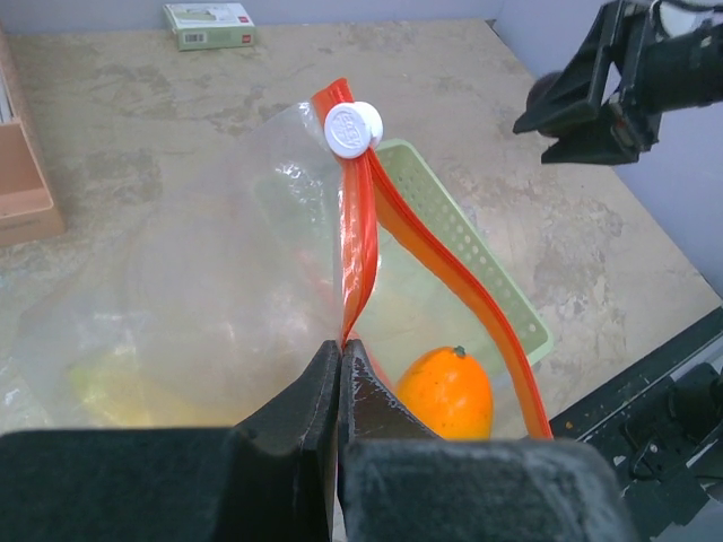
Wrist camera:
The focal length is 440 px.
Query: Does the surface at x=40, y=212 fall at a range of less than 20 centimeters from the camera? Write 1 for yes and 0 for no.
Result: 0
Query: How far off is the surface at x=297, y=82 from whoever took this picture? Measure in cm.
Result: 64.8 centimeters
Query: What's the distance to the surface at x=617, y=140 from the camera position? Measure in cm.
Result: 38.6 centimeters
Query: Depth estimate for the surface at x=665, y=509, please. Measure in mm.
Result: 470 millimeters
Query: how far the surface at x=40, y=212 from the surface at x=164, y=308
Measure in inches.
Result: 5.8 inches
